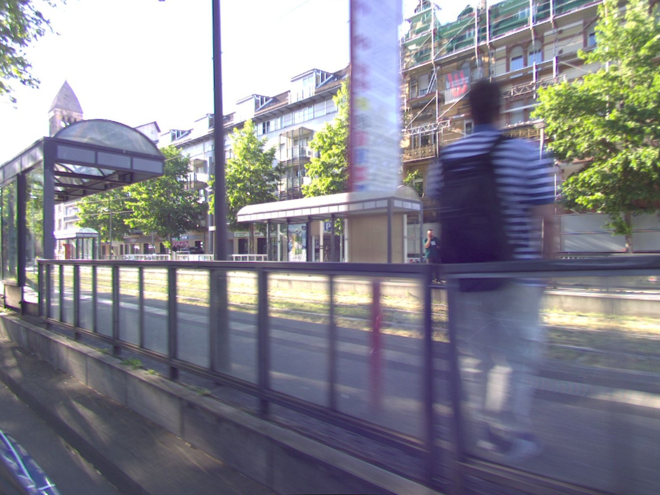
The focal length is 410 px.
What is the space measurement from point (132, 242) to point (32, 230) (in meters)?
63.6

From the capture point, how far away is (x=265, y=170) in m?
37.1

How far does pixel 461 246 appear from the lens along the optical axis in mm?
1687

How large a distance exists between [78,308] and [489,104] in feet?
26.6

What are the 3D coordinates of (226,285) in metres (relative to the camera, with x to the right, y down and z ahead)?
(-4.47, 1.58, 17.86)

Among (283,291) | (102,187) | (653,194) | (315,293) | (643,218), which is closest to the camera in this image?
(102,187)

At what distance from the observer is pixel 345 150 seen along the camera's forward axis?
2.19 m

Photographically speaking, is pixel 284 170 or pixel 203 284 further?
pixel 284 170

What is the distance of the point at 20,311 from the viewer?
276 inches

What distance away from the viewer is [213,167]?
10.4ft

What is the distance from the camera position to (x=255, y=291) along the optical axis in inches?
584

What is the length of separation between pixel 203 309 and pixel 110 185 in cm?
336

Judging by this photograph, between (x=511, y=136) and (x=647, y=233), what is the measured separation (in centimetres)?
2317

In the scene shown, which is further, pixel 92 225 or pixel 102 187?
pixel 92 225

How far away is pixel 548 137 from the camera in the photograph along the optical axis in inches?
64.7

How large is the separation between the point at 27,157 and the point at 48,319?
8.40ft

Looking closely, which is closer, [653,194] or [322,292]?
[322,292]

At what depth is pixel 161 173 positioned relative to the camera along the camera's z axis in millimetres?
7391

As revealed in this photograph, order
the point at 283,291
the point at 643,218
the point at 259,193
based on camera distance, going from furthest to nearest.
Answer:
the point at 259,193, the point at 643,218, the point at 283,291

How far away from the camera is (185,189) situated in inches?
2127

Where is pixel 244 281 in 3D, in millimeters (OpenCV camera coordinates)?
(-3505, 1375, 17017)

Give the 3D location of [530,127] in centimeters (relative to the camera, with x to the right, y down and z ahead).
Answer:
(81, -47, 165)

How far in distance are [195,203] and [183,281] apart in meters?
31.2
